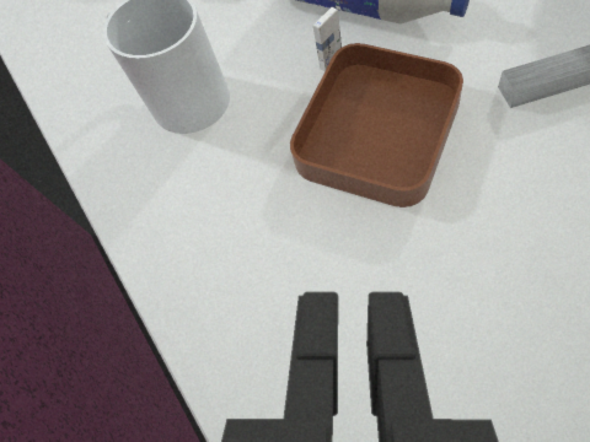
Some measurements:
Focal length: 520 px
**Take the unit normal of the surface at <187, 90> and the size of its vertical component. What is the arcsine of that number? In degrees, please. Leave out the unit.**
0

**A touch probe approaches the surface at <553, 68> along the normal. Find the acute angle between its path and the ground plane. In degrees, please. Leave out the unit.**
90

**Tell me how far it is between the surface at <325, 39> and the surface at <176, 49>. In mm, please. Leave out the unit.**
146

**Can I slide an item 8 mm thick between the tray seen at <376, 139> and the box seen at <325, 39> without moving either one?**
Yes.

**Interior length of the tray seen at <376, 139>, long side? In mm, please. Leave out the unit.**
142

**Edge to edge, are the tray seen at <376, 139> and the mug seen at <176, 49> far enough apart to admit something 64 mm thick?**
Yes.

